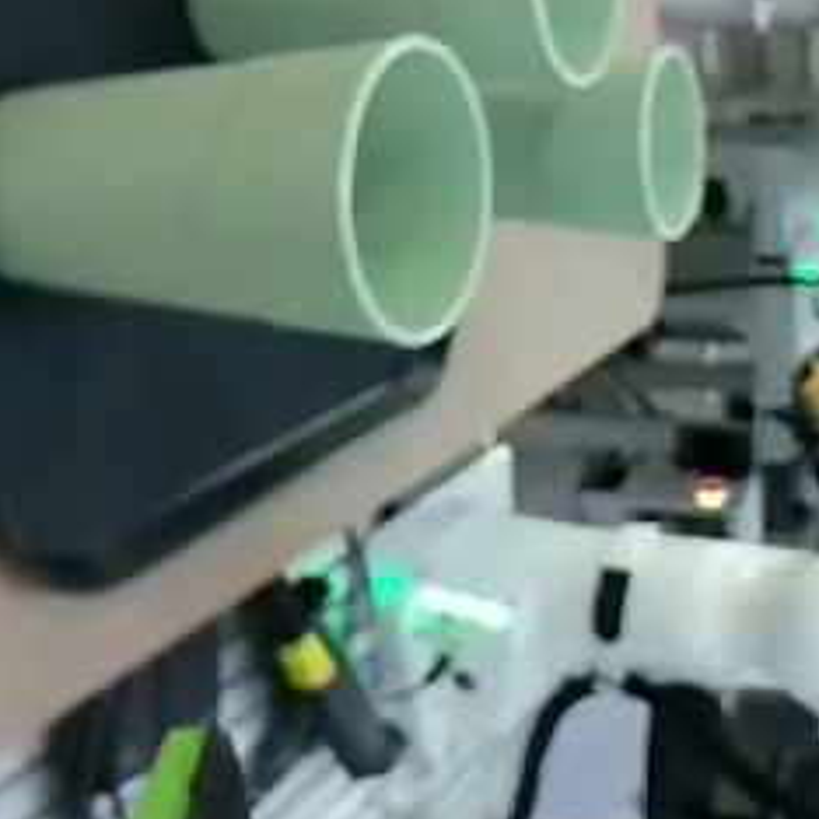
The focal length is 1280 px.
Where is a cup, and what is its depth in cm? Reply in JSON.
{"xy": [299, 190], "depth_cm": 32.5}
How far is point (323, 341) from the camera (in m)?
0.607
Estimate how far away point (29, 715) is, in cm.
42.9
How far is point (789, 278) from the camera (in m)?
2.453
